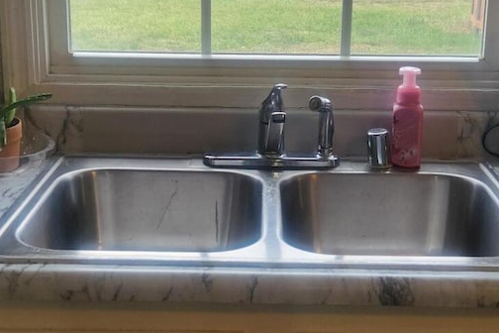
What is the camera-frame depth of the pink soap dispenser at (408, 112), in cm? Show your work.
Opposite edges: (409, 66), (404, 170)
Actual span across the view ~ 21.1 cm
Span in the image = sqrt((409 - 404)**2 + (170 - 66)**2) = 104 px
Focal length ~ 800 px
Depth = focal length * actual span / span in the image = 800 * 21.1 / 104 = 162.3 cm
